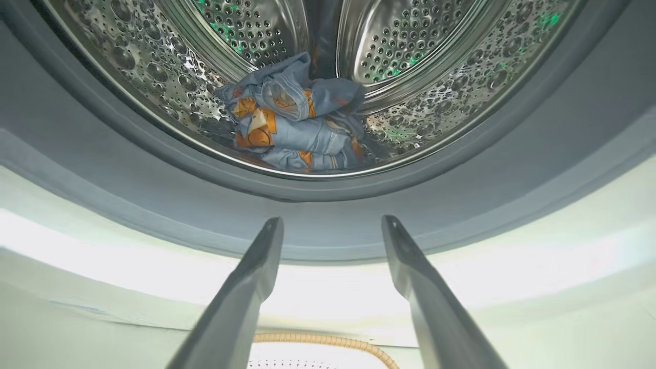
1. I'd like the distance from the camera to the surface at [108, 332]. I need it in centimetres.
About 30.9 cm.
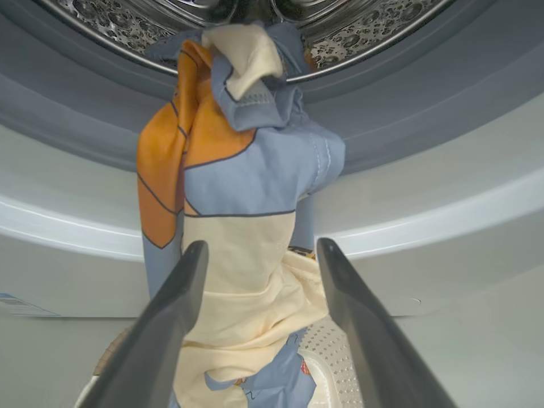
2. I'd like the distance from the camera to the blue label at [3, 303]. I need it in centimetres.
About 28.9 cm.
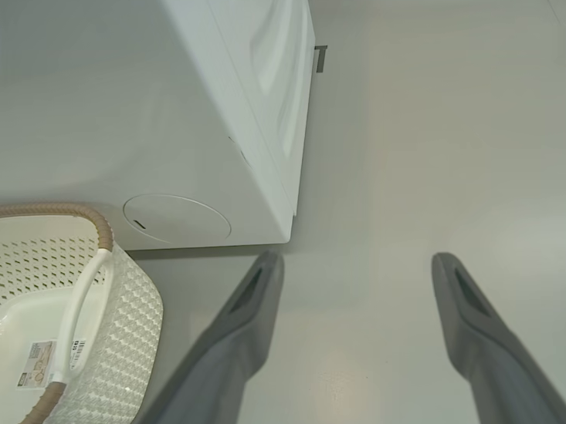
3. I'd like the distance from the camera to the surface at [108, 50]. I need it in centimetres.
About 28.6 cm.
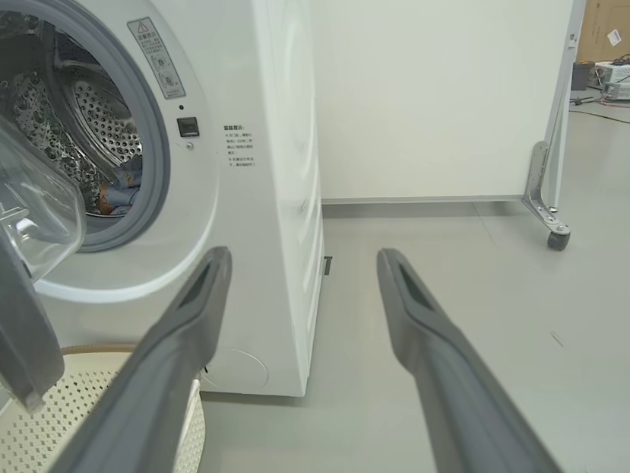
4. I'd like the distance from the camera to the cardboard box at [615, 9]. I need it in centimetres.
About 316.7 cm.
